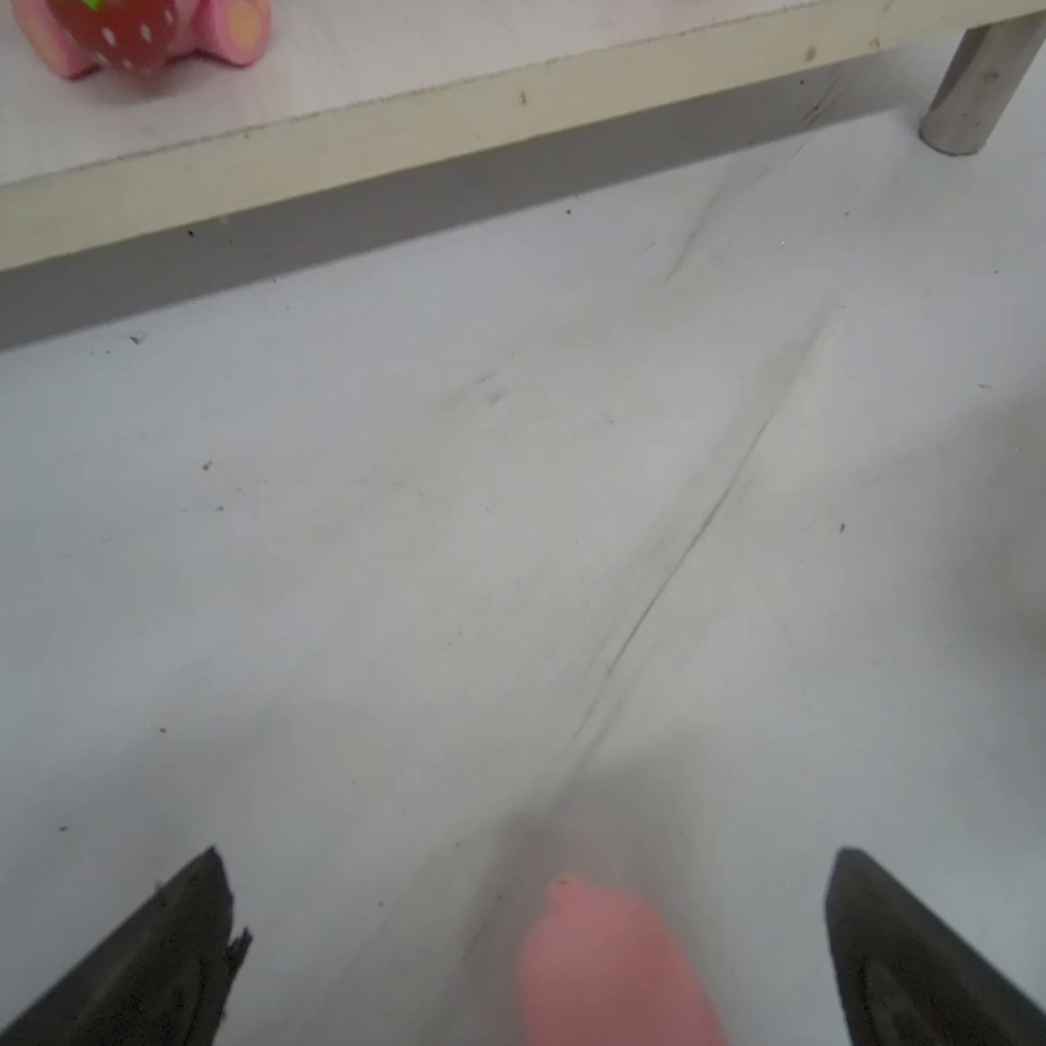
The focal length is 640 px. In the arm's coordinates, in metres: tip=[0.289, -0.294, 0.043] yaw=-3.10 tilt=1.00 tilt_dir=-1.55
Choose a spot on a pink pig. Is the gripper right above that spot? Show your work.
Pink pig: at (221, 23)
Where the gripper would land: (526, 898)
Offset right in the image ≈ -0.066 m
Offset up in the image ≈ 0.146 m
Image right, in the arm's axes = (cos(yaw), sin(yaw)) = (cos(-3.10), sin(-3.10)) = (-0.999, -0.042)
Image up, in the arm's axes = (-sin(yaw), cos(yaw)) = (0.042, -0.999)
Move = offset right × image right + offset up × image up = -0.066 × (-0.999, -0.042) + 0.146 × (0.042, -0.999) = (0.072, -0.143) m
New position = tip + move = (0.289, -0.294) + (0.072, -0.143) = (0.361, -0.437) m
Length of the move = √(0.072² + (-0.143)²) = 0.160 m
Lined up (within 0.02 m)? 0.160 ≥ 0.02, so no
